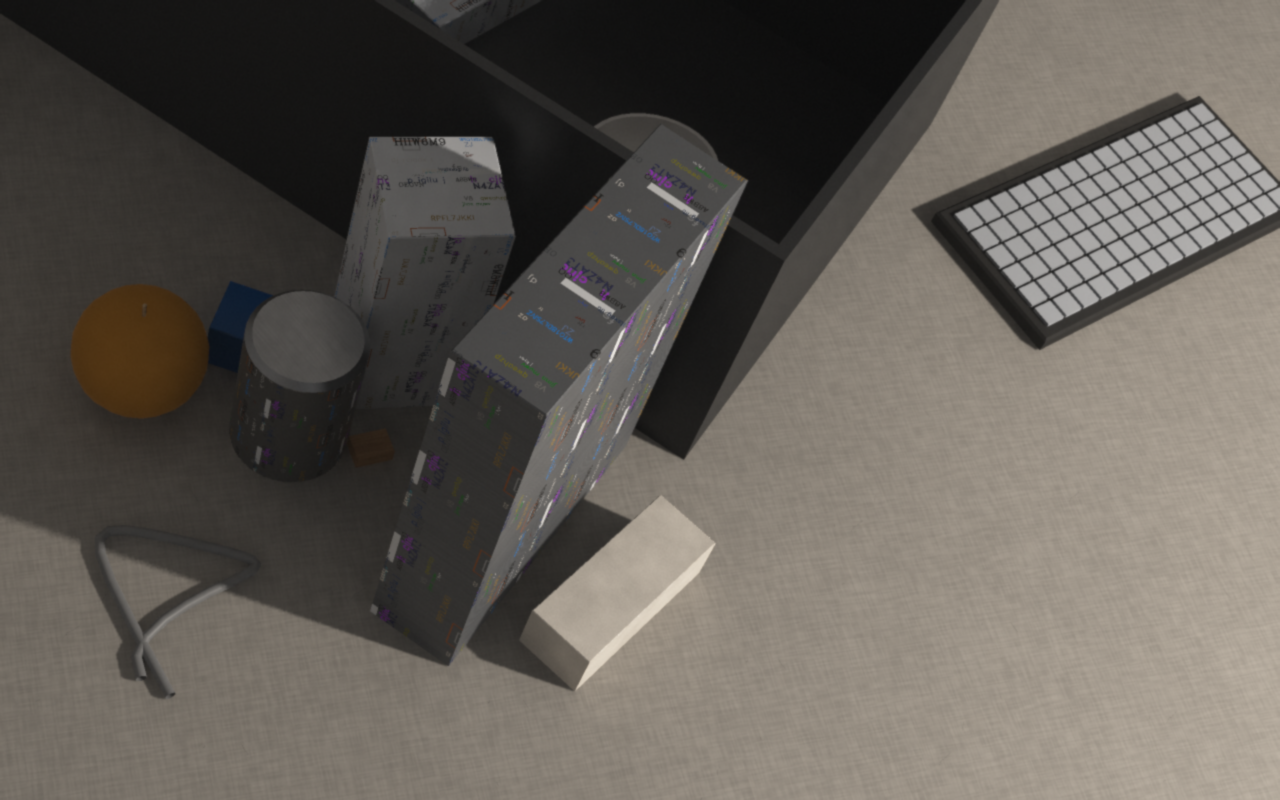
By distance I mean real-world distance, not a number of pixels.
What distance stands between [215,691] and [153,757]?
0.054 m

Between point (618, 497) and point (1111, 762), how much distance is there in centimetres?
36.0

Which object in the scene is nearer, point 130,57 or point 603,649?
point 603,649

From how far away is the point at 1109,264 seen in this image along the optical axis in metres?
1.543

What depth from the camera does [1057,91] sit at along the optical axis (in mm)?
1661

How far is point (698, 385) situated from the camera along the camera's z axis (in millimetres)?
1307

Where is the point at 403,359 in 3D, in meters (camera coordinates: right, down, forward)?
(-0.148, -0.025, 1.286)

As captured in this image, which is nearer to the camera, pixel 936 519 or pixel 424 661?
pixel 424 661

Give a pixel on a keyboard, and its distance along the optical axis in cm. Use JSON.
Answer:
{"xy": [1114, 220], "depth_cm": 157.1}

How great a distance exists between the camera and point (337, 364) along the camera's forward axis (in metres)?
1.206

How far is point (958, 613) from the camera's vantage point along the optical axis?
4.442 feet

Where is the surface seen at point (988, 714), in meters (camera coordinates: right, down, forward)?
(0.223, 0.201, 1.316)

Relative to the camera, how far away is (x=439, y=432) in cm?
107.6

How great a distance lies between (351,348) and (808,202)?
44.0cm

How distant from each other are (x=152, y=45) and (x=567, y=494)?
42.1cm

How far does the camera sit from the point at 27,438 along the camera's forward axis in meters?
1.253

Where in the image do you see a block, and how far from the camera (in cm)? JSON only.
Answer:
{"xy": [616, 592], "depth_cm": 125.0}

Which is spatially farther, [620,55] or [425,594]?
[620,55]

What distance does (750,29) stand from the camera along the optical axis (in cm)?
160.7
